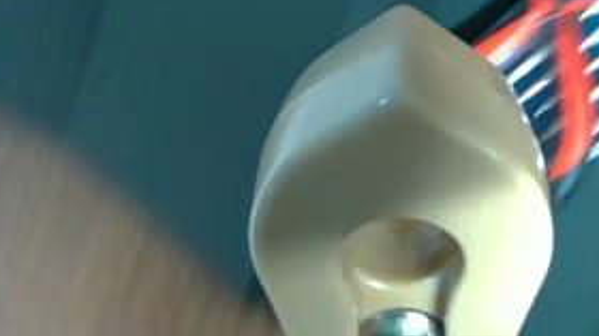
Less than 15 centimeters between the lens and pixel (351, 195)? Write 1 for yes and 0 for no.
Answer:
1
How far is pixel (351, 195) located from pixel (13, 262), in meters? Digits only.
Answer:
0.385
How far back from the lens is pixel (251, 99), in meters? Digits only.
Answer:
0.280
